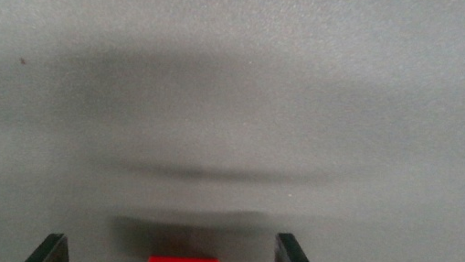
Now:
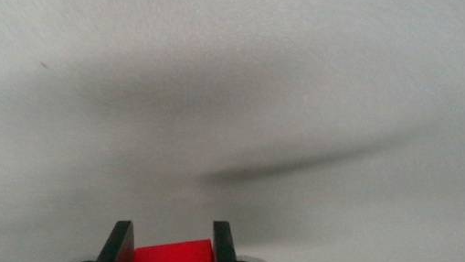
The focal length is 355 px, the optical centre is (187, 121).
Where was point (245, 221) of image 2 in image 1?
out of view
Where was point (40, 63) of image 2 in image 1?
[18, 57]
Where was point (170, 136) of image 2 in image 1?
[133, 187]
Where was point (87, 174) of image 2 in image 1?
[21, 197]
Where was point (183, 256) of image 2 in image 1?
moved
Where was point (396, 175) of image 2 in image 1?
out of view
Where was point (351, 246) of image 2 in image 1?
out of view
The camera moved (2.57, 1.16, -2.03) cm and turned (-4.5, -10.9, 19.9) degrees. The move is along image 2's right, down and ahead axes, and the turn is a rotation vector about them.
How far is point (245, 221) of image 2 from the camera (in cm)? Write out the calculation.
Match in image 1: out of view, so can't triangulate
Depth by eye: about 20.7 cm
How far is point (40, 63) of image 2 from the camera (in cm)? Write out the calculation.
Match in image 1: (18, 57)
Lens distortion: small
With the camera's turn undone = (18, 57) rotated by (4.5, 10.9, -19.9) degrees = (77, 81)
Shift in x = 77 - 40 = 37 px
Pixels from centre = 77 - 187 = -110 px
Depth = (focal length * move right - pixels from centre * move ahead) / shift = (355 * 2.57 - (-110) * (-2.03)) / 37 = (912.35 - 223.3) / 37 = 689.05 / 37 = 18.6 cm
